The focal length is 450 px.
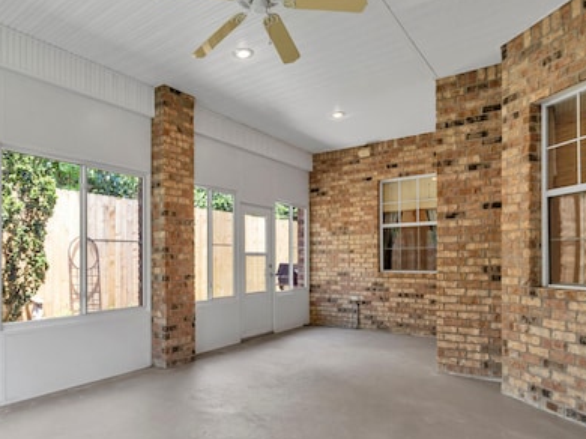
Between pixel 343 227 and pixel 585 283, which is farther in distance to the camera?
pixel 343 227

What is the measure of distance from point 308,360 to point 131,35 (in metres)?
4.24

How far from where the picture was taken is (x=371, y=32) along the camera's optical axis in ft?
14.2

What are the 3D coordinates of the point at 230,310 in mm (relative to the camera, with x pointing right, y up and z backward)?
(-970, -1387, -6644)

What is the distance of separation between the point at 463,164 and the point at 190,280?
11.3ft

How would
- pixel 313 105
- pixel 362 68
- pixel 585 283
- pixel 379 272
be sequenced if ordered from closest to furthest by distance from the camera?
1. pixel 585 283
2. pixel 362 68
3. pixel 313 105
4. pixel 379 272

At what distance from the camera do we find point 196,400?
3.96m

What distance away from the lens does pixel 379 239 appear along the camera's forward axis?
8.47 meters

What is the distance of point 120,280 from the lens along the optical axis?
16.0 feet

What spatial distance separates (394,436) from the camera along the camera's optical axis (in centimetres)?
335

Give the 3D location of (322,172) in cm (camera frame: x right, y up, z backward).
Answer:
(50, 90, -904)

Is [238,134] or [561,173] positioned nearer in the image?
[561,173]

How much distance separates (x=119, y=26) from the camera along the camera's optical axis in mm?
3898

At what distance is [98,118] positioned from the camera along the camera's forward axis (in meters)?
4.70

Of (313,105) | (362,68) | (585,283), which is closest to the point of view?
(585,283)

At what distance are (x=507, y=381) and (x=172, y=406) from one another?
3.18 metres

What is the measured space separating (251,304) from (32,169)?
4.10 m

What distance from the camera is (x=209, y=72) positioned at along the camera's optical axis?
497 centimetres

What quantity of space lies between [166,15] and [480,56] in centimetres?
317

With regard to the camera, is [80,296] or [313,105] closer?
[80,296]

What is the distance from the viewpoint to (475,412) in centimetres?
397

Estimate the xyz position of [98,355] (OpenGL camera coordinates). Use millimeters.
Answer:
(-2105, -1468, -4474)

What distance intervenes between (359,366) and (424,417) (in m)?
1.76
